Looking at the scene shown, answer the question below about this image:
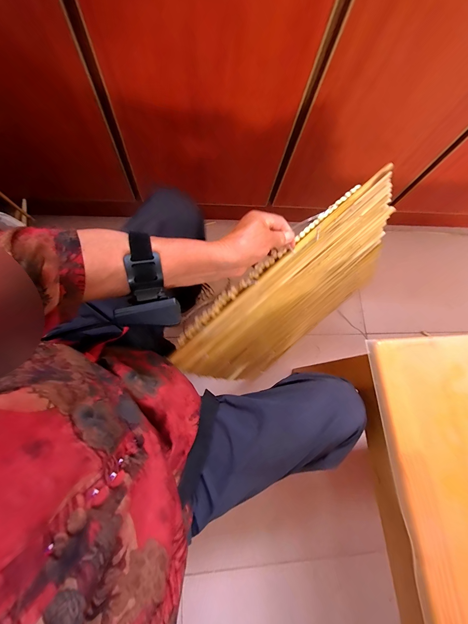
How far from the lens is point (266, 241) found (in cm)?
31.7

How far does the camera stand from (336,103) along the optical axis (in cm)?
50.9

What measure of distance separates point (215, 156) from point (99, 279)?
19.50 inches

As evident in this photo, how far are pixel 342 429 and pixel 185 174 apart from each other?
641 mm

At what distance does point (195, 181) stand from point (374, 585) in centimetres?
109.5

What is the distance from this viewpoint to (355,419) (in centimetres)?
38.2

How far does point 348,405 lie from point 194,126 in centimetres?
60.7

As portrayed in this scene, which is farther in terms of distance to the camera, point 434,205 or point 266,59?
point 434,205

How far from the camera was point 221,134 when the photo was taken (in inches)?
22.49

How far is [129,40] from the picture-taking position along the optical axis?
0.39 meters

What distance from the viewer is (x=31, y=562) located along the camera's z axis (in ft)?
0.44

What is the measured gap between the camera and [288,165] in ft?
2.16

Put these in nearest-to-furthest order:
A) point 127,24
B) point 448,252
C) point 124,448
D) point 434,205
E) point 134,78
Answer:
1. point 124,448
2. point 127,24
3. point 134,78
4. point 434,205
5. point 448,252

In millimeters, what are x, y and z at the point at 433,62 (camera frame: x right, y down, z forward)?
(333, -416, 439)

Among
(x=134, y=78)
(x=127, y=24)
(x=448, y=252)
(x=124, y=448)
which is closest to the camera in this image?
(x=124, y=448)

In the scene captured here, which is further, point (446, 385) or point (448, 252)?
point (448, 252)

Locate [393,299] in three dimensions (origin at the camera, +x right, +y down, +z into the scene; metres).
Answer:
(0.775, -0.061, 1.280)

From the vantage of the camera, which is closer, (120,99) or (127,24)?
(127,24)

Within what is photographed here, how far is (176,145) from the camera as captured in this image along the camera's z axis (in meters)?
0.58

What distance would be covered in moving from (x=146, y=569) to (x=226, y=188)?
0.72 m

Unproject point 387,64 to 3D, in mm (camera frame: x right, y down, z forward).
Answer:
(260, -419, 446)

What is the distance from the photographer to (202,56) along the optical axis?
0.43 m

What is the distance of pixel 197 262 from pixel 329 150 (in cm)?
53.0
